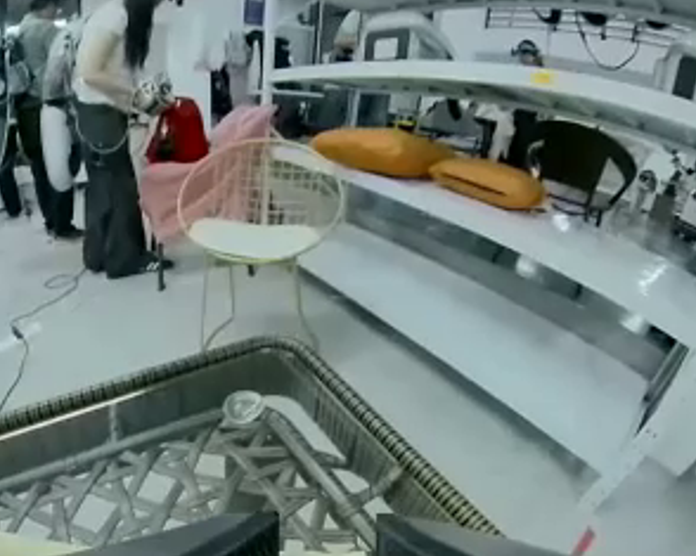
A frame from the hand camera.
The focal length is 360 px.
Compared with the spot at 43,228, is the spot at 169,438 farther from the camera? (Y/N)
N

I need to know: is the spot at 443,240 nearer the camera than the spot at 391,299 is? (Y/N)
N

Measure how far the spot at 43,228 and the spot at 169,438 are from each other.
about 3.16 m

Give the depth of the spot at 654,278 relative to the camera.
about 0.86 m

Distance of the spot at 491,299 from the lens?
about 1.55 m

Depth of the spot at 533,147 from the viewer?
about 1.49 m

